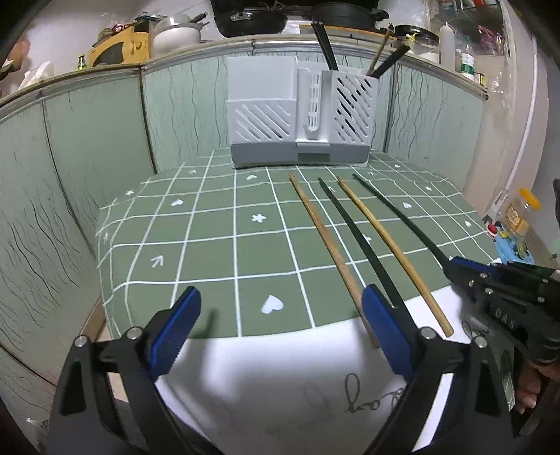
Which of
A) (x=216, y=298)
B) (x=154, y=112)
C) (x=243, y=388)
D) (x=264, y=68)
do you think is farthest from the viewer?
(x=154, y=112)

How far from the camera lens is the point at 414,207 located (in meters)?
0.247

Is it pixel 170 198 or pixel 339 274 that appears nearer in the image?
pixel 339 274

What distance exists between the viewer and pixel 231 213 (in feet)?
0.745

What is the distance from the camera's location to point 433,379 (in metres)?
0.041

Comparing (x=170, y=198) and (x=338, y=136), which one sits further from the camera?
(x=338, y=136)

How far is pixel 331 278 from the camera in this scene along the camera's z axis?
0.530 ft

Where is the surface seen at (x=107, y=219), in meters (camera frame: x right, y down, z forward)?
(-0.233, -0.018, 0.222)

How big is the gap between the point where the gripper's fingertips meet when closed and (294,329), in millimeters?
29

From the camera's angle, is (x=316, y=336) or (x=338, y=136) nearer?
(x=316, y=336)

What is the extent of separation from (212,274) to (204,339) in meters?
0.057

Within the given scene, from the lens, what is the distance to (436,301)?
0.137 m

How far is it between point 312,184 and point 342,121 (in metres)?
0.124

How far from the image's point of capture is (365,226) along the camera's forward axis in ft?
0.692

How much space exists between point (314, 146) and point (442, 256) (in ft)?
0.773

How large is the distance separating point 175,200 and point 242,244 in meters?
0.127

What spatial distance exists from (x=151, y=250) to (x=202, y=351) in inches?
4.53

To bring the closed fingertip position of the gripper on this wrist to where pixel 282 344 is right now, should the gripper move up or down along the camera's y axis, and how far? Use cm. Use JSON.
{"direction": "down", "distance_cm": 3.5}

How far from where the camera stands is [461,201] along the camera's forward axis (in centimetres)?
27.2

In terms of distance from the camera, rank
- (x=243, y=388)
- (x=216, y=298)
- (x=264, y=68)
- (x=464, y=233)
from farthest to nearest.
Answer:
(x=264, y=68) > (x=464, y=233) > (x=216, y=298) > (x=243, y=388)

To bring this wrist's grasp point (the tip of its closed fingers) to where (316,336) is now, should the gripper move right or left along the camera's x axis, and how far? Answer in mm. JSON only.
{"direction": "right", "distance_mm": 23}

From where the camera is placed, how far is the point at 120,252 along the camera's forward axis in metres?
0.174

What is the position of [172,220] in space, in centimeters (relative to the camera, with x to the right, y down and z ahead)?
(-11.9, -1.3, 21.7)

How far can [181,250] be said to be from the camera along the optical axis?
18.3 centimetres

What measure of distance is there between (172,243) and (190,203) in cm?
7.4

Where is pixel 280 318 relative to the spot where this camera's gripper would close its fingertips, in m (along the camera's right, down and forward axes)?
(0.000, 0.023, 0.005)

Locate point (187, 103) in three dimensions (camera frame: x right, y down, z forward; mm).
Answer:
(-329, -457, 610)
